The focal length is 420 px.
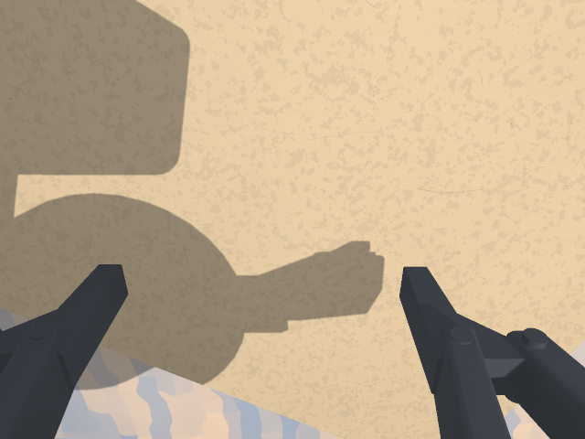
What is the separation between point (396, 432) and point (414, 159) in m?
0.12

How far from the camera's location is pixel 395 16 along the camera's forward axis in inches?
4.36

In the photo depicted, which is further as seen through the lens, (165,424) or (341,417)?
(165,424)

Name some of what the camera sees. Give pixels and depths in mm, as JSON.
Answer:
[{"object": "box", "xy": [296, 185], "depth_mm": 131}]

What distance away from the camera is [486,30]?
112 millimetres

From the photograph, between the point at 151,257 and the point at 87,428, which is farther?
the point at 87,428

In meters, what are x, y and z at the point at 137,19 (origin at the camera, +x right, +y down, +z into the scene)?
(-0.041, -0.053, 0.111)

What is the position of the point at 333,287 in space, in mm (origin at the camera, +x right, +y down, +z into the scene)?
(14, 24, 146)

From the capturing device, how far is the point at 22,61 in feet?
0.38

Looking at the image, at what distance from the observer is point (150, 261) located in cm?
14.2

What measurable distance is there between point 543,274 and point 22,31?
6.85 inches

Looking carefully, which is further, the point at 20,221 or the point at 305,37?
the point at 20,221

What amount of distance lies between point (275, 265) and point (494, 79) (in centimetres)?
8.6

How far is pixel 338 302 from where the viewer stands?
14.9 centimetres

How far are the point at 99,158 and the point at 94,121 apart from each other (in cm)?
1.1

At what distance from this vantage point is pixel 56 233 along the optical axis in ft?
0.45

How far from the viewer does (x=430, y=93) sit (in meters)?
0.12

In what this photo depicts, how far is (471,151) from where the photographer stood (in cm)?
12.6
